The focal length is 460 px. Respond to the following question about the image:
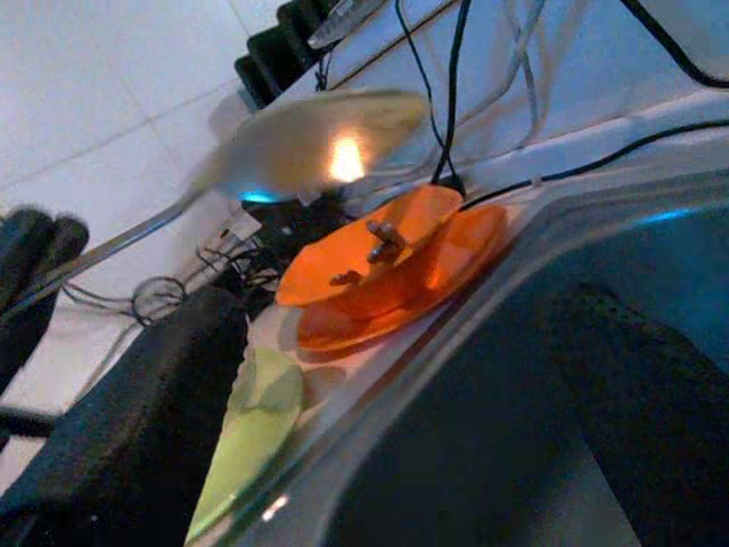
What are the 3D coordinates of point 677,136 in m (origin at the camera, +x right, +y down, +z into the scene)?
(0.250, -0.105, 0.359)

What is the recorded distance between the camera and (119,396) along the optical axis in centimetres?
6.3

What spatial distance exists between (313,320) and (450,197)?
0.570 feet

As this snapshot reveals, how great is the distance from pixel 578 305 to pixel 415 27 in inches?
17.33

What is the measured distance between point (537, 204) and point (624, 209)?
9.3 centimetres

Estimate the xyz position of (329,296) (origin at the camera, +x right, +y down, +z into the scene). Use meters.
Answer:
(-0.024, 0.021, 0.343)

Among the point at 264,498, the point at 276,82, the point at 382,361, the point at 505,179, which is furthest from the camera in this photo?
the point at 276,82

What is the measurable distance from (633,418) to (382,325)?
0.293 m

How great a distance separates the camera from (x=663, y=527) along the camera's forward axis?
2.62 inches

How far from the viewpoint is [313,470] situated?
0.866 feet

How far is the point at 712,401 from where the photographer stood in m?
0.061

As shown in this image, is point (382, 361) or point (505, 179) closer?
point (382, 361)

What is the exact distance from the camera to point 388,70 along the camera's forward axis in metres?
0.517

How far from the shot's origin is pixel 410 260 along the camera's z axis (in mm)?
341

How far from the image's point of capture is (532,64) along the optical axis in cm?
40.1

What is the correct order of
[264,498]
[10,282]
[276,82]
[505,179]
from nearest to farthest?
[10,282] → [264,498] → [505,179] → [276,82]

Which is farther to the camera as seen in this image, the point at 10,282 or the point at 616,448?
the point at 10,282

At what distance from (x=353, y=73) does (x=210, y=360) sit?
541 mm

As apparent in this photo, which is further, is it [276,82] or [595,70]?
[276,82]

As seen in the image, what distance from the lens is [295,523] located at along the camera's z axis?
235 millimetres

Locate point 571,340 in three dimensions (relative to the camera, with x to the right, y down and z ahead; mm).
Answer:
(40, 14, 88)

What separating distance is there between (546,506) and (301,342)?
0.229 meters

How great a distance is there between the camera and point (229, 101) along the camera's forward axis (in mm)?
910
